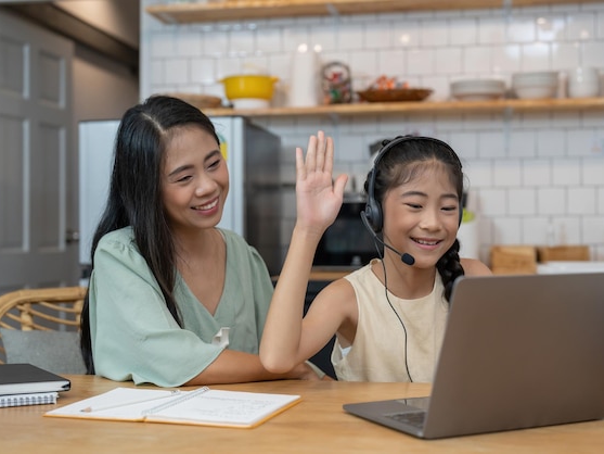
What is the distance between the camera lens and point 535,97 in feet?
13.0

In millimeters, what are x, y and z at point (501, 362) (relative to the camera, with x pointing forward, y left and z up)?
(1116, -252, -170)

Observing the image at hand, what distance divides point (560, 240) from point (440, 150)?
2515 mm

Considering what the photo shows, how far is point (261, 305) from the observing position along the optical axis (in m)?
2.17

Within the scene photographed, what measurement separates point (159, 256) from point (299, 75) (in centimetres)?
246

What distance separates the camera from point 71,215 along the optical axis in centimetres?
556

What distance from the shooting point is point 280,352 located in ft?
5.05

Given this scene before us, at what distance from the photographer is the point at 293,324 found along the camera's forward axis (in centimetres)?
154

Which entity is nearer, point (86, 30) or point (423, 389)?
point (423, 389)

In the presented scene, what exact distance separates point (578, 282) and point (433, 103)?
294 centimetres

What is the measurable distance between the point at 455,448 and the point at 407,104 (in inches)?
120

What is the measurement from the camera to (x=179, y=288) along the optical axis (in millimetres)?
1932

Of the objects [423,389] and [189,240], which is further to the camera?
[189,240]

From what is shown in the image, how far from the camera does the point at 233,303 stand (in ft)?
6.71

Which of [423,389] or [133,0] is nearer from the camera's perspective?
[423,389]

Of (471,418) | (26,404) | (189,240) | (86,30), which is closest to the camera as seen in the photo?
(471,418)

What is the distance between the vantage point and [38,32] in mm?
5131

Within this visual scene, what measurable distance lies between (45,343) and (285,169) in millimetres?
2318

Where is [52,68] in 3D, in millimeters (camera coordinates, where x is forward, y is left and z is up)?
(5303, 1482, 938)

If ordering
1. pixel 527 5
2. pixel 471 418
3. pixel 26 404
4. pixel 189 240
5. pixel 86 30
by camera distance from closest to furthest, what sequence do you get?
pixel 471 418 < pixel 26 404 < pixel 189 240 < pixel 527 5 < pixel 86 30

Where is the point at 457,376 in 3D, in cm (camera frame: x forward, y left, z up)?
(109, -19, -18)

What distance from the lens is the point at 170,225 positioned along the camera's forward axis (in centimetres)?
199

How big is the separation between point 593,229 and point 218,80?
1.93 m
